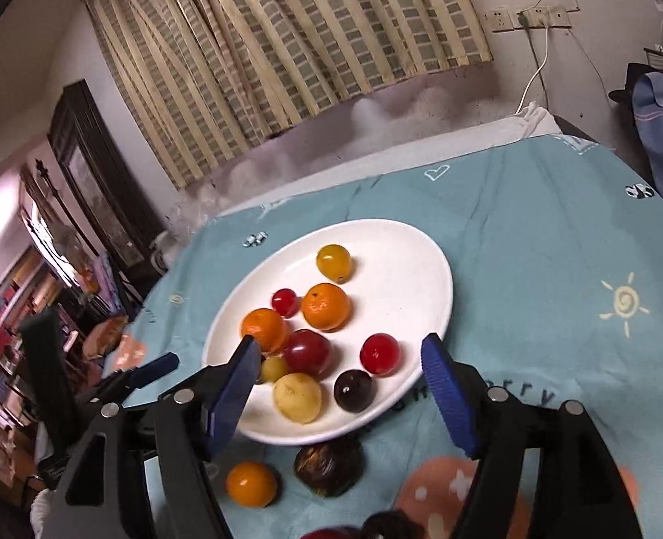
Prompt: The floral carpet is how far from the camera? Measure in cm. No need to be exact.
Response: not found

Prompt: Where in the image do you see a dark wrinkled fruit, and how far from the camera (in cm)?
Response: [330, 470], 15 cm

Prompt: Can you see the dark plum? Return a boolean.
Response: true

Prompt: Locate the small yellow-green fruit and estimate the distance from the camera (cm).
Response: [274, 368], 23 cm

